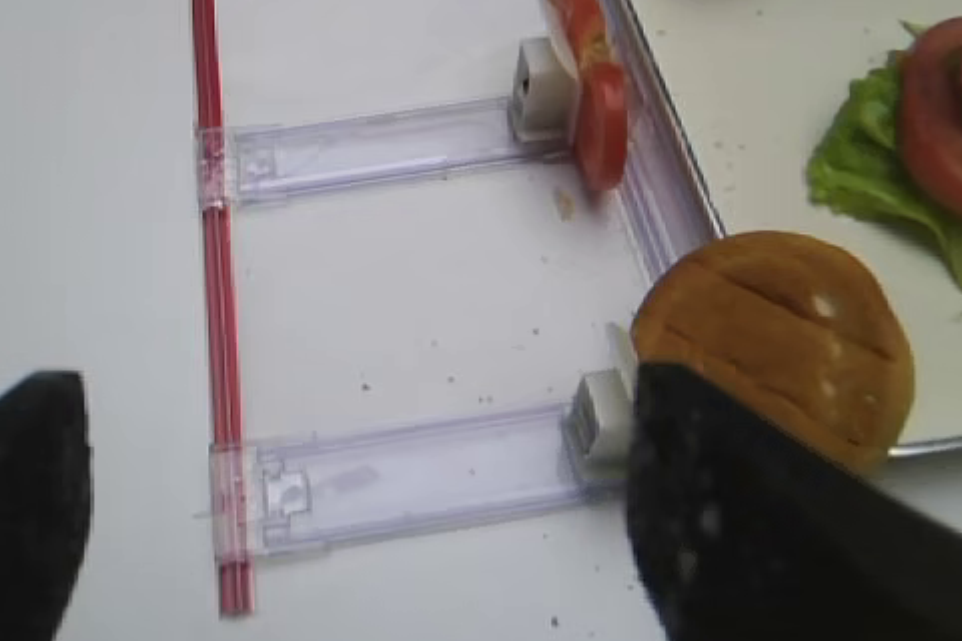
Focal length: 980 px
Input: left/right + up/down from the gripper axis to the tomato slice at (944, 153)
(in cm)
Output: Move the gripper 20.8 cm right and 3.8 cm down.
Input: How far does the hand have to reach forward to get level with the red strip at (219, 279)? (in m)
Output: Roughly 0.241 m.
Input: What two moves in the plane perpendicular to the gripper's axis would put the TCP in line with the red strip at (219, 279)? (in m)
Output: The sideways and vertical offset from the gripper's axis to the red strip at (219, 279) is 0.050 m left and 0.094 m down.
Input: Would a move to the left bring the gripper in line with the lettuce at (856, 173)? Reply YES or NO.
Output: NO
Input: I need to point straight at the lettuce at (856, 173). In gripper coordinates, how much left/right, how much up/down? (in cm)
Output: Aligning the claw with the lettuce at (856, 173) in the gripper frame takes 19.1 cm right and 5.3 cm down.
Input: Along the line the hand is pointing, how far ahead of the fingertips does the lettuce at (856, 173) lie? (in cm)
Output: Roughly 24.6 cm ahead of the tips.
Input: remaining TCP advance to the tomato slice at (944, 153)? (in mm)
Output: 225 mm in the pointing direction.
